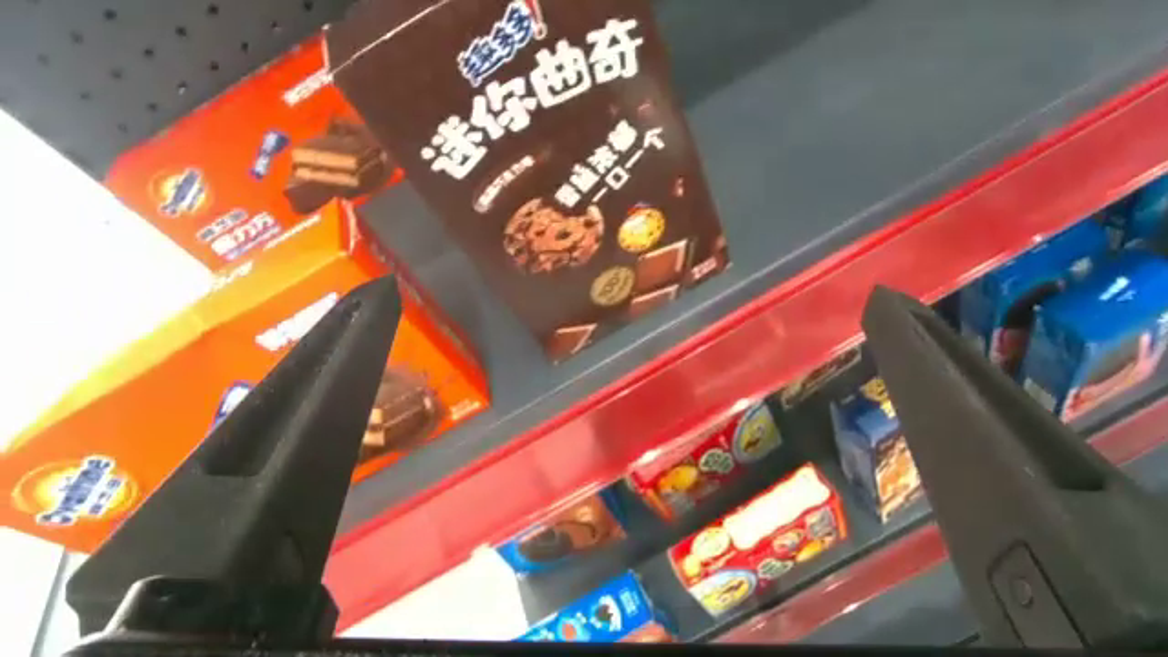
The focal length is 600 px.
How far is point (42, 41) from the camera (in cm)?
32.1
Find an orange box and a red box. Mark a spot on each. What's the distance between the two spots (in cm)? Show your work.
Orange box: at (99, 449), depth ≈ 20.4 cm
Red box: at (772, 535), depth ≈ 47.6 cm
Difference in the image plane ≈ 33.7 cm
Depth difference = 47.6 - 20.4 = 27.2 cm
Distance = √(difference in the image plane² + depth difference²) = √(33.7² + 27.2²) = 43.3 cm
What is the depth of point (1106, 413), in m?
0.49
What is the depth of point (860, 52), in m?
0.30
